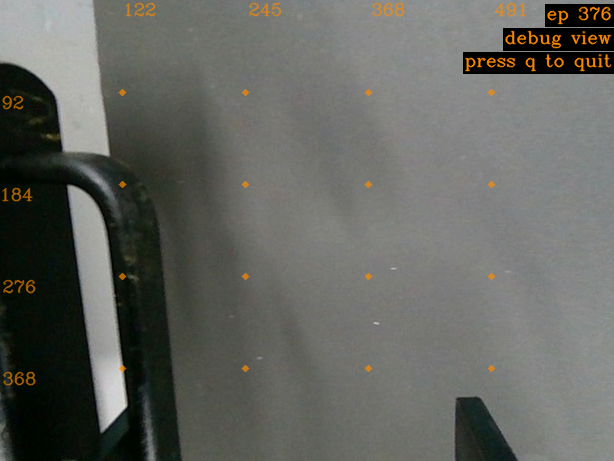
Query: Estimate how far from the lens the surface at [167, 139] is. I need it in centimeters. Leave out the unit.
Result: 28.9
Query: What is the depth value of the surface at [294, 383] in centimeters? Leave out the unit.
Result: 29.5
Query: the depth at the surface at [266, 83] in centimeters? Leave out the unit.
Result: 26.8
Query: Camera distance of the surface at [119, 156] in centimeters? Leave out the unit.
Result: 29.9
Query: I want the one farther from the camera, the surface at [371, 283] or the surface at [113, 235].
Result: surface at [371, 283]
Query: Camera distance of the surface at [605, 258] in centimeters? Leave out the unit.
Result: 23.7
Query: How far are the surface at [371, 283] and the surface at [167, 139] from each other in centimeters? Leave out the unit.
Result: 13.9
